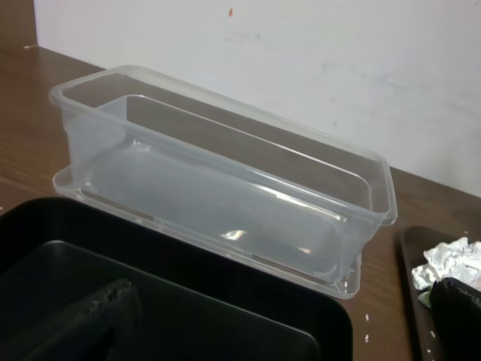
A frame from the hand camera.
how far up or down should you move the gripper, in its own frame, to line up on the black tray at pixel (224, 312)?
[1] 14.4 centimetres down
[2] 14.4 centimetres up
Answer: 1
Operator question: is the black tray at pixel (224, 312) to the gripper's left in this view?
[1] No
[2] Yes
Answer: 2
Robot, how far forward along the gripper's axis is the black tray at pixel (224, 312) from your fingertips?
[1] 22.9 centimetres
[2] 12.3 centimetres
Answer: 2
